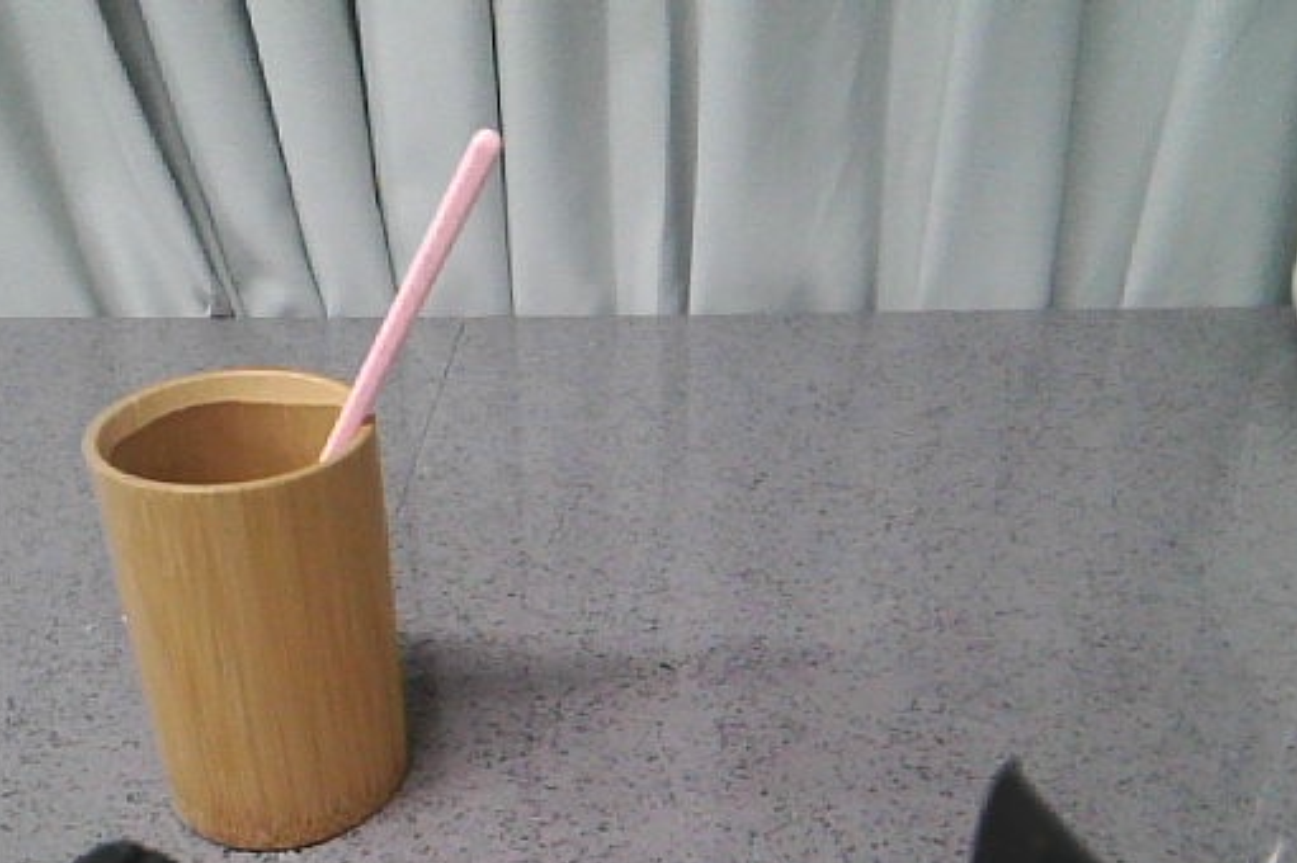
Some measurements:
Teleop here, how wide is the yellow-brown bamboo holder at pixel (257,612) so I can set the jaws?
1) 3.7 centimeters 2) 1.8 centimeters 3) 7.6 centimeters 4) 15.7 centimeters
3
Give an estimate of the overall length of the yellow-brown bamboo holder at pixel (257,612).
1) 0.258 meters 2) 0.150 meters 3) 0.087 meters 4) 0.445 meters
2
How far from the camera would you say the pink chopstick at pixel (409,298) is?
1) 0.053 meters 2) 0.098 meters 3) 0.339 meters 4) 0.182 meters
3
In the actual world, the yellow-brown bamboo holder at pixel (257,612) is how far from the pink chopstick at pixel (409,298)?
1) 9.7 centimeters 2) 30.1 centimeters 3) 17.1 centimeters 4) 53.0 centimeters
1
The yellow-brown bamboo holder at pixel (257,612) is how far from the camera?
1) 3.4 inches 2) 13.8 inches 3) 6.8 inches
2
